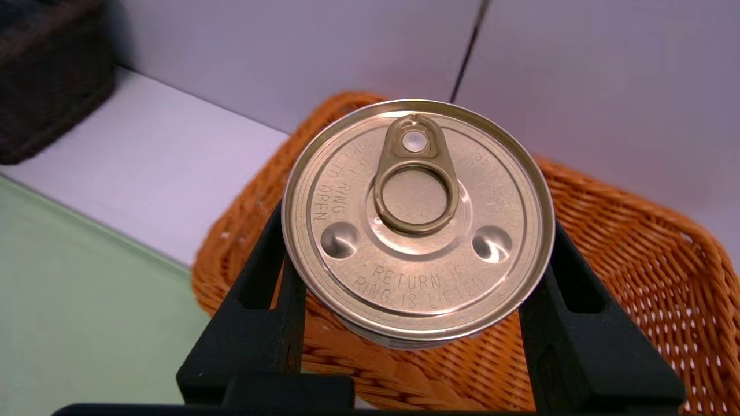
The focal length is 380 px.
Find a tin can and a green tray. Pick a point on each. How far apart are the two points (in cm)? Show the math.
Tin can: pixel (420, 212), depth ≈ 8.9 cm
Green tray: pixel (104, 321), depth ≈ 25.7 cm
Offset across the image ≈ 21.2 cm
Depth offset = 25.7 - 8.9 = 16.8 cm
Distance = sqrt(offset across the image^2 + depth offset^2) = sqrt(21.2^2 + 16.8^2) = 27.0 cm
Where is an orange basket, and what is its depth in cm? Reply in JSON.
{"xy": [661, 264], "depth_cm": 25.7}
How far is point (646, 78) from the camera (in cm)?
21.7
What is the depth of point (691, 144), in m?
0.233
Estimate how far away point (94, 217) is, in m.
0.305
